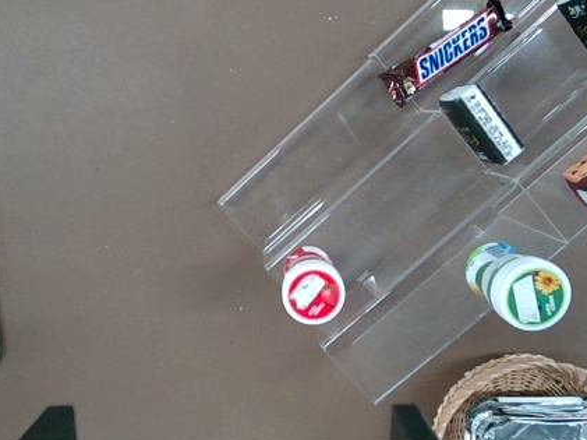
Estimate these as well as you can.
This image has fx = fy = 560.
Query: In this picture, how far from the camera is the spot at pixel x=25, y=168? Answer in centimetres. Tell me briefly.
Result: It's about 61.6 cm away.
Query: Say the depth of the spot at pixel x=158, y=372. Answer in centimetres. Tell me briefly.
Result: Somewhere near 65.8 cm.
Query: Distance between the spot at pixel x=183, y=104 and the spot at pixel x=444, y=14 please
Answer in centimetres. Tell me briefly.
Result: Roughly 29.5 cm in a straight line.
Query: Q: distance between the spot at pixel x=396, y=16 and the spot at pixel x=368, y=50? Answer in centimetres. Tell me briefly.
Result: Just about 4.5 cm.
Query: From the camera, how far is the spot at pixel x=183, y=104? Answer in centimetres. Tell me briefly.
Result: Approximately 60.7 cm.
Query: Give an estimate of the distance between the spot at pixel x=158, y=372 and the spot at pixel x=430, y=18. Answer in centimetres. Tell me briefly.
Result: 50.5 cm or so.
